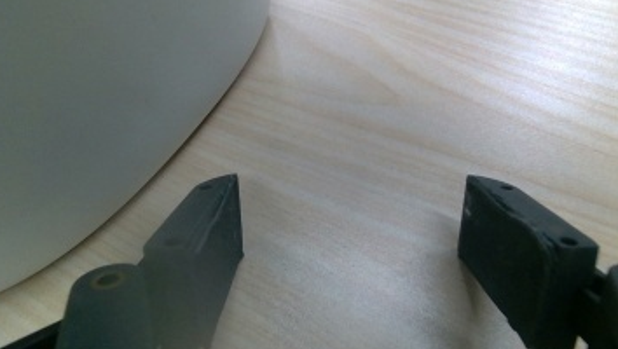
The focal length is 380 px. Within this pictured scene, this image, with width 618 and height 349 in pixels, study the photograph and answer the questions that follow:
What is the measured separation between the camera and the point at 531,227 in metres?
0.068

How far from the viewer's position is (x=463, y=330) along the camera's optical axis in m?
0.092

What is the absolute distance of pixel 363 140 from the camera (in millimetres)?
127

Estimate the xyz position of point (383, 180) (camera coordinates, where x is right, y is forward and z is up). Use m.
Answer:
(0.024, 0.119, -0.002)

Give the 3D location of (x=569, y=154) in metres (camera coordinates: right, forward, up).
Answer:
(0.086, 0.122, 0.007)

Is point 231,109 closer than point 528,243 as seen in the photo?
No

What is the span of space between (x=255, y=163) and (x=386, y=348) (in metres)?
0.068

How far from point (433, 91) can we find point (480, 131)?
0.023 metres

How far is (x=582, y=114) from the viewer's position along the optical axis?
0.428 ft

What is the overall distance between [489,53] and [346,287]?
107mm

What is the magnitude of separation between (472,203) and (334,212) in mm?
42

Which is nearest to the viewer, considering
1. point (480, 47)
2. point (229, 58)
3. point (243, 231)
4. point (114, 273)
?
point (114, 273)

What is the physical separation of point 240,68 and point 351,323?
3.64 inches

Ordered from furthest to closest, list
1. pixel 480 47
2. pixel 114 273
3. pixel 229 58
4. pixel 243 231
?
pixel 480 47 → pixel 229 58 → pixel 243 231 → pixel 114 273

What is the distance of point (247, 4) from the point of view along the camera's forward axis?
0.411ft

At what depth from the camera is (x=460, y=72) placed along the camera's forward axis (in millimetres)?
141

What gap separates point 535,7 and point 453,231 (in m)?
0.114

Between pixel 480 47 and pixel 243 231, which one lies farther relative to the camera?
pixel 480 47

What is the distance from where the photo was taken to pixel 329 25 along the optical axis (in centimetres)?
15.6

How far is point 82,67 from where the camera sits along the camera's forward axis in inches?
3.16

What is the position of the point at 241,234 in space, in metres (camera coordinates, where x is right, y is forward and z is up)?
(-0.017, 0.097, -0.015)

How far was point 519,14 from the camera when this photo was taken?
15.7 cm

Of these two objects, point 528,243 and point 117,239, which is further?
point 117,239
